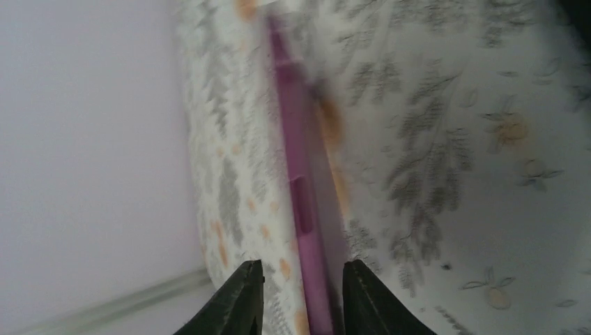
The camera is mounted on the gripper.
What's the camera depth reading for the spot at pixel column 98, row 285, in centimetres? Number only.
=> 54.7
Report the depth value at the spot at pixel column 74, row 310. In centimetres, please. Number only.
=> 54.1
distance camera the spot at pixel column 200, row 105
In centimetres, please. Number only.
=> 41.7
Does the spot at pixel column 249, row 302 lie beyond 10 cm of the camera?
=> no
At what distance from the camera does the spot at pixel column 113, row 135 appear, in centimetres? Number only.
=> 47.0
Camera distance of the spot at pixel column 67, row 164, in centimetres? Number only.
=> 45.0
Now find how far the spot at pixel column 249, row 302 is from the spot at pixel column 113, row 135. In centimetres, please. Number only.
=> 48.9
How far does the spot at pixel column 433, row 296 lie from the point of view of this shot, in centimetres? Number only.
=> 13.7
